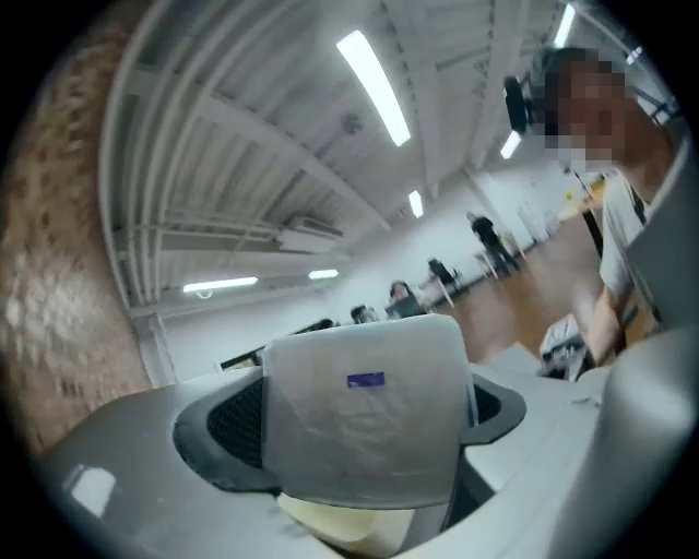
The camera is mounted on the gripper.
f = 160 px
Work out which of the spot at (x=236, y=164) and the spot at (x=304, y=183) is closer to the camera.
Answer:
The spot at (x=236, y=164)
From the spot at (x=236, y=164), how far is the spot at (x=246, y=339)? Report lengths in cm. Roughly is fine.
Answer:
334 cm
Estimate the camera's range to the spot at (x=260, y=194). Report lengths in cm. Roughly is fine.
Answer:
183 cm
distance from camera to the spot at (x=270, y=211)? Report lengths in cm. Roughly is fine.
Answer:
220 cm
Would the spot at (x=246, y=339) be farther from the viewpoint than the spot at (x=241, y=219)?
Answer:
Yes
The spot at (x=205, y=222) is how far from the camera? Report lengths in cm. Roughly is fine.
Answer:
157 cm
